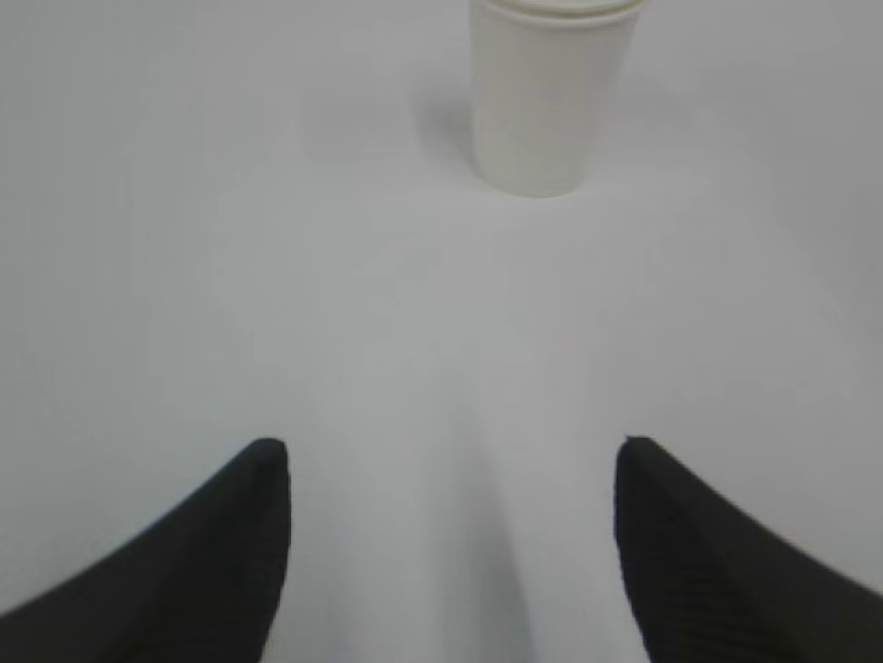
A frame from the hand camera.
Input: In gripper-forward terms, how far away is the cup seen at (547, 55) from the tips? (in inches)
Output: Approximately 6.4 inches.
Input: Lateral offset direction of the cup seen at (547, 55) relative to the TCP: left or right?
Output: From what I can see, right.
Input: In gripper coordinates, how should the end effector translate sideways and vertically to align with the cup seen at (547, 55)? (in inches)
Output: It's 1.4 inches to the right and 2.7 inches up in the gripper's frame.
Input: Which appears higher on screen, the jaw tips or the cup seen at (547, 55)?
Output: The cup seen at (547, 55) is higher in the image.
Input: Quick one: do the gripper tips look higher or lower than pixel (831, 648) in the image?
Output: In the image, the gripper tips appear higher than pixel (831, 648).
